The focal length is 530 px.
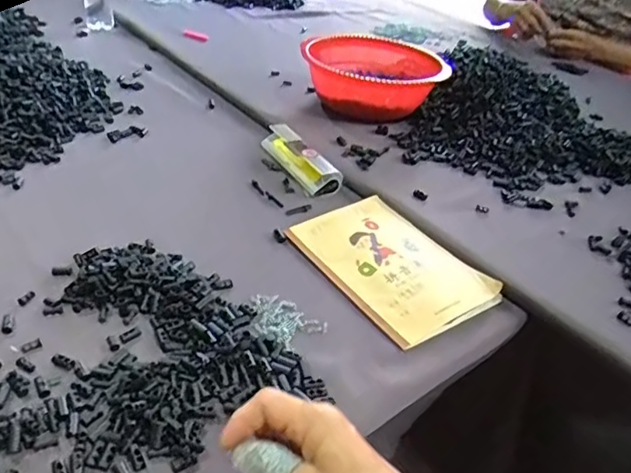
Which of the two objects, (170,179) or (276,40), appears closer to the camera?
(170,179)

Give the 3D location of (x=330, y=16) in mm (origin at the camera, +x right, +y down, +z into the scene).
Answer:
(39, -588, 1425)

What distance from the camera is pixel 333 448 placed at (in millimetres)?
304

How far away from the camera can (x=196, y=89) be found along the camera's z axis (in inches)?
39.27

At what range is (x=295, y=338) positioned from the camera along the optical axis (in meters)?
0.50

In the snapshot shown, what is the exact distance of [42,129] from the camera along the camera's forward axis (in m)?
0.76

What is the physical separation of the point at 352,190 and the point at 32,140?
0.46m

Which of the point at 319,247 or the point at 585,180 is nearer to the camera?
the point at 319,247

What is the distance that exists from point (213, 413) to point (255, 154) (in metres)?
0.46

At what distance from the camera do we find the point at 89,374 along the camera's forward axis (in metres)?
0.44

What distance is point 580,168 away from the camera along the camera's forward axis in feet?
2.71

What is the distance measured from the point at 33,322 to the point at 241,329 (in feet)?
0.63

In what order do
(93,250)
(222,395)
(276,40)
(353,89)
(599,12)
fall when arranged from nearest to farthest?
(222,395)
(93,250)
(353,89)
(276,40)
(599,12)

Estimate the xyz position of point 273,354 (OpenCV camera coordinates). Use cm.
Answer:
(-3.8, 10.5, 47.5)

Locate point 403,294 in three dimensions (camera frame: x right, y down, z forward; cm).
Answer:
(9.1, 6.0, 55.8)

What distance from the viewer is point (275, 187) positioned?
28.52 inches

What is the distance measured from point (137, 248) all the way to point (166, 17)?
3.079ft

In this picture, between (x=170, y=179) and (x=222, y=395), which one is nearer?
(x=222, y=395)

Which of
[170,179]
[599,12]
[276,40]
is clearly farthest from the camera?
[599,12]

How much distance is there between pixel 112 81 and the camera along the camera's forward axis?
969 mm

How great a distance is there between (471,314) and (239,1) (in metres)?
1.24

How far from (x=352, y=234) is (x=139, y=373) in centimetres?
30.1

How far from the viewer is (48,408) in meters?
0.41
